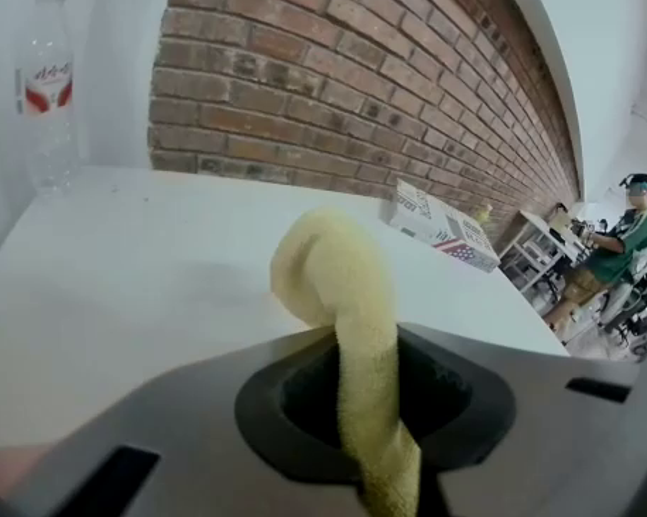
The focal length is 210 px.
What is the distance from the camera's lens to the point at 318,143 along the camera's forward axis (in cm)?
49.6

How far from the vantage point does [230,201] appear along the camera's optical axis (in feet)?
0.910

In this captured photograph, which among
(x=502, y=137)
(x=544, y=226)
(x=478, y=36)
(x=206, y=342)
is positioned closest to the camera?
(x=206, y=342)

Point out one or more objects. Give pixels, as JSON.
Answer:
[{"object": "clear water bottle", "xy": [47, 91]}]

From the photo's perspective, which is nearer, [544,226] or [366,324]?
[366,324]

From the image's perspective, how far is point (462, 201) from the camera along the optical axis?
0.887 metres

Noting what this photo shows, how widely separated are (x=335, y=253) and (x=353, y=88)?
499 millimetres

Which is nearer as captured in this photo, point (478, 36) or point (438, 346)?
point (438, 346)

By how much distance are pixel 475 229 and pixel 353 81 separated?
460 mm

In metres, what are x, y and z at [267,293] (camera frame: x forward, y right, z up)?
(0.212, -0.054, -0.034)

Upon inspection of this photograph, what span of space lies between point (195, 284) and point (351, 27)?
535 millimetres

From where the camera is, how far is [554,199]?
58.85 inches

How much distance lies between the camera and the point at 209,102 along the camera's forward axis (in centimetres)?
35.6

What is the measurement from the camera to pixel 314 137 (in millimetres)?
480

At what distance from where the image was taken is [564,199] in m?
1.679

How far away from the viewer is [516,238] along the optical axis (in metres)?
1.427

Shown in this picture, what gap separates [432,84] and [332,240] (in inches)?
24.94

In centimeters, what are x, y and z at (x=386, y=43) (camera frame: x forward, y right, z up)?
(32.2, 12.1, 48.9)
